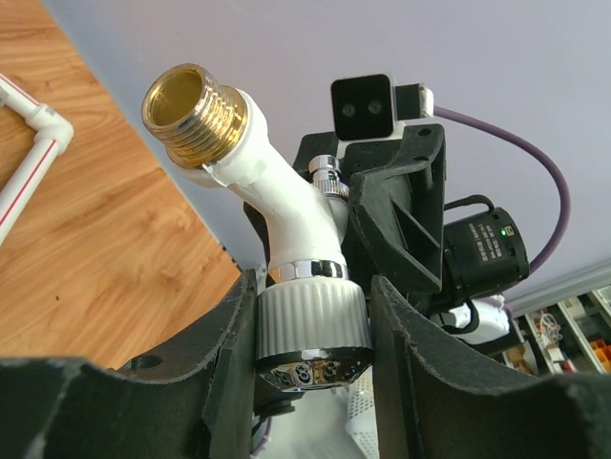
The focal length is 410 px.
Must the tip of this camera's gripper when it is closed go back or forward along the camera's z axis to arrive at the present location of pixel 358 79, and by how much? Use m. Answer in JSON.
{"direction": "forward", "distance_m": 0.124}

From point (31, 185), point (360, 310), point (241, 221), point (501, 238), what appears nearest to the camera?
point (360, 310)

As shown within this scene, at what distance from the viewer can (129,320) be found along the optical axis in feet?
1.730

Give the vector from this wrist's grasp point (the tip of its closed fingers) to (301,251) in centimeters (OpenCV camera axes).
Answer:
(-0.6, -1.2, -1.4)

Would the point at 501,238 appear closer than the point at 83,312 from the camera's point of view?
Yes

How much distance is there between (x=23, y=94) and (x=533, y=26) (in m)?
0.697

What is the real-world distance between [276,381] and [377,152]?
0.533 feet

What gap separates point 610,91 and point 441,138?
0.580 m

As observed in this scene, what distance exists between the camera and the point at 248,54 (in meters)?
0.685

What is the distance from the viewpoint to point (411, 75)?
656 millimetres

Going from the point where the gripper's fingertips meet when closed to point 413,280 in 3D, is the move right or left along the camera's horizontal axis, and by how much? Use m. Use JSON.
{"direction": "right", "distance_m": 0.043}

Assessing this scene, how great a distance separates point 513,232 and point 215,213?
2.060 feet

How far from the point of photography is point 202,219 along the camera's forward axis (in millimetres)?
825

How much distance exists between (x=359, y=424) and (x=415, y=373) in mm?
866

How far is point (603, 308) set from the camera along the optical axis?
3.982m

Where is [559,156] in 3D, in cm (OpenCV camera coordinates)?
(42.5, -12.2, 66.9)

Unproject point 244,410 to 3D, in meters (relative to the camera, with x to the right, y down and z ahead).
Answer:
(-0.014, 0.043, 0.098)

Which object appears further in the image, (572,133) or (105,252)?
(572,133)

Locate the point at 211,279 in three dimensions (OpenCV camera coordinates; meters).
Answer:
(-0.158, 0.085, 0.705)

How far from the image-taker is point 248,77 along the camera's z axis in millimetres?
702

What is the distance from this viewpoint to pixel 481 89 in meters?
0.646

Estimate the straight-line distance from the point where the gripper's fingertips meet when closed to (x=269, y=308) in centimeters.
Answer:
2.9

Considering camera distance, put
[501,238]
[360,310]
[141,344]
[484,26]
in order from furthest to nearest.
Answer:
1. [484,26]
2. [141,344]
3. [501,238]
4. [360,310]

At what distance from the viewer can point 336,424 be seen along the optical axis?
0.838 meters

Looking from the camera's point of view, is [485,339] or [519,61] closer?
[485,339]

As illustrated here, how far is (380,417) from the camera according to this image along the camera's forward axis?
0.376ft
